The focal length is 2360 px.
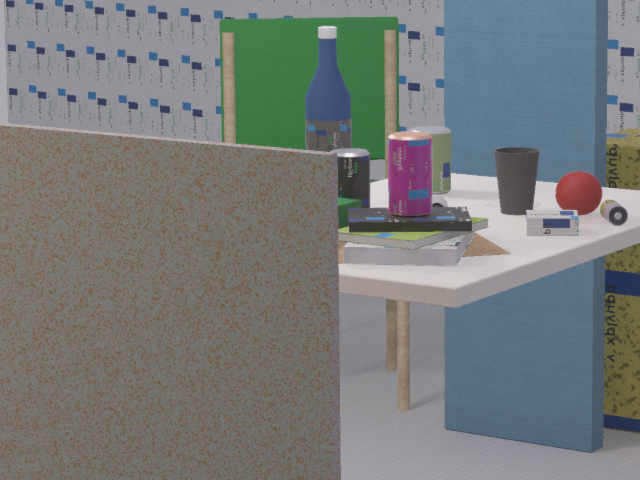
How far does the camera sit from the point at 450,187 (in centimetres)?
407.9

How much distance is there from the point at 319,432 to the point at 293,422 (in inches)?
1.63

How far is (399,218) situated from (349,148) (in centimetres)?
27.9

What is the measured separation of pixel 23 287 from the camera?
10.843 ft

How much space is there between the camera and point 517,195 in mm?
3844

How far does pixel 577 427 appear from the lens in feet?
16.283

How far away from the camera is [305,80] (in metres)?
5.562

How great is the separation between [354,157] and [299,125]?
6.161 ft

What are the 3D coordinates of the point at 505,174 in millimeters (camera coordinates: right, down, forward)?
(301, -106, 3841)

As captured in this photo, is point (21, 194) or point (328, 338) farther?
point (21, 194)

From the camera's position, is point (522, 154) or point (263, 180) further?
point (522, 154)

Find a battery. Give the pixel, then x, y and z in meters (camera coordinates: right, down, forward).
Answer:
(613,212), at (0.465, -0.044, 3.742)

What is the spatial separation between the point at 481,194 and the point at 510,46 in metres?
0.917

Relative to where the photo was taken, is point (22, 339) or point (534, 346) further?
point (534, 346)

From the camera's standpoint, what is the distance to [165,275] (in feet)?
10.358

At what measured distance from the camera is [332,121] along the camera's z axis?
3.883 meters

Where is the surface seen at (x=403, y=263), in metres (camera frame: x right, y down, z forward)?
(0.122, 0.034, 3.451)

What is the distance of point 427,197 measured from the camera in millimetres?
3527

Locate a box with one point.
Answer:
[552, 223]
